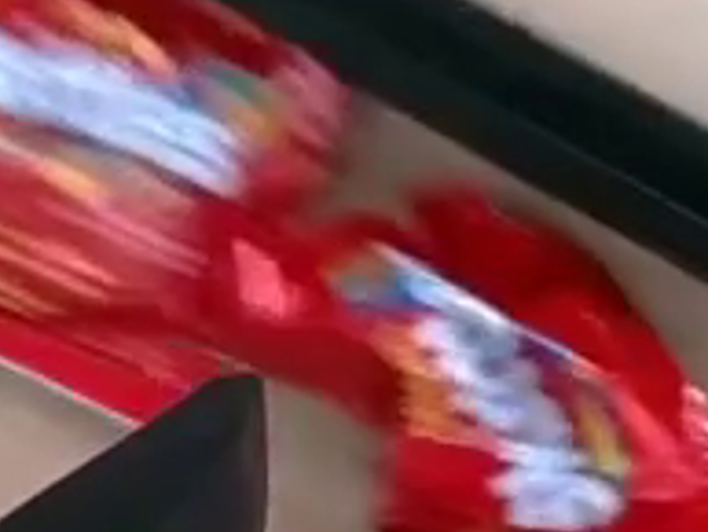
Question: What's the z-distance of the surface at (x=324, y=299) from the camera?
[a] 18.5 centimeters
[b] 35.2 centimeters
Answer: [a] 18.5 centimeters

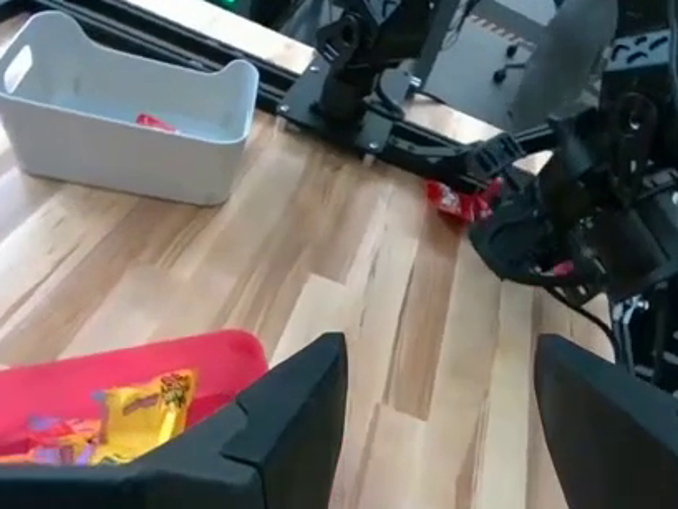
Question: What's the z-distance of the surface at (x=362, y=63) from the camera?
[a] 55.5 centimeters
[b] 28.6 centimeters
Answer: [a] 55.5 centimeters

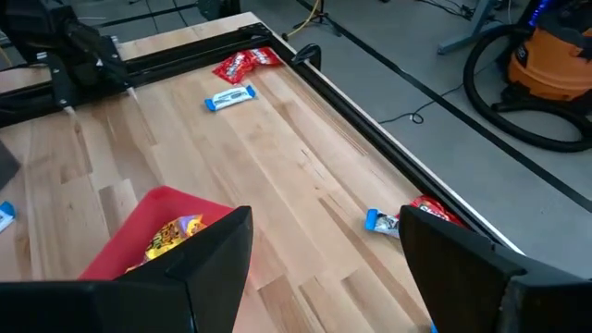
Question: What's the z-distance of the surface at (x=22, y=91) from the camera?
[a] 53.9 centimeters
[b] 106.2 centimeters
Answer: [a] 53.9 centimeters

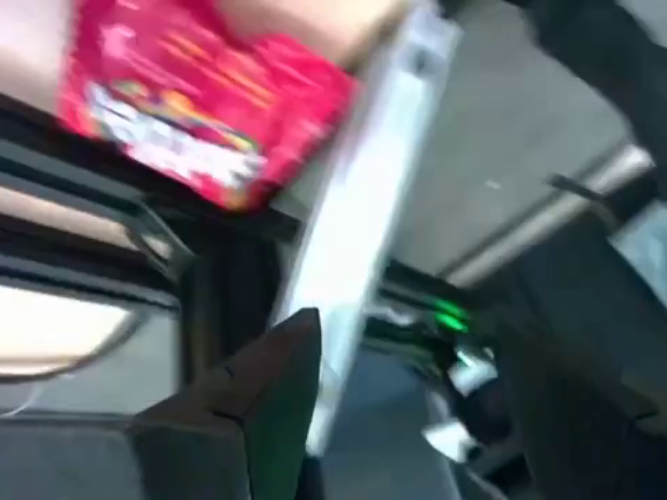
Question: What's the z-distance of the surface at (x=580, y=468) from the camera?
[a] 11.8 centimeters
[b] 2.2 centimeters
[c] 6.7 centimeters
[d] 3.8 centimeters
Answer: [c] 6.7 centimeters

